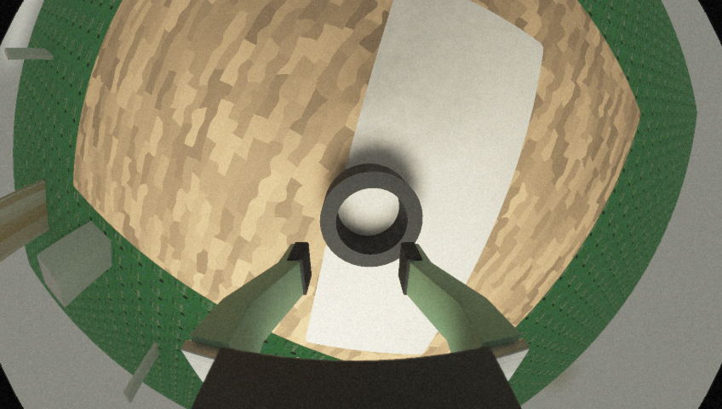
What is the depth value of the point at column 624, row 143? Roughly is fine.
The depth is 11 inches.
depth of the point at column 473, row 168
Roughly is fine.
Depth: 11 inches.
Let me check the distance from the point at column 222, row 227 to the point at column 272, row 169. Roughly is fine.
Looks like 4 inches.
I wonder if the point at column 581, row 64 is further away from the camera than the point at column 623, row 136. (Y/N)
N
Estimate how far from the lens the point at column 89, row 189 is. Roughly is fine.
10 inches from the camera.
